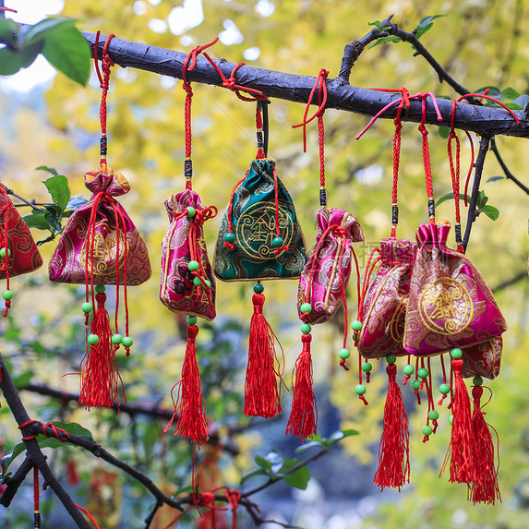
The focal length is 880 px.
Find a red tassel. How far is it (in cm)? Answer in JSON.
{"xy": [461, 430], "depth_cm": 67.1}
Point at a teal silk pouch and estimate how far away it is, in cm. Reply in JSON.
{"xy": [259, 230], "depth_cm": 69.8}
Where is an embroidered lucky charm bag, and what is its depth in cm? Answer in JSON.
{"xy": [101, 262], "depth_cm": 68.8}
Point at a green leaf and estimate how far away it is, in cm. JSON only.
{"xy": [68, 53], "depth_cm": 57.2}
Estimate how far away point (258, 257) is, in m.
0.70
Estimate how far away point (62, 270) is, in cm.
68.6
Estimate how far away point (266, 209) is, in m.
0.70
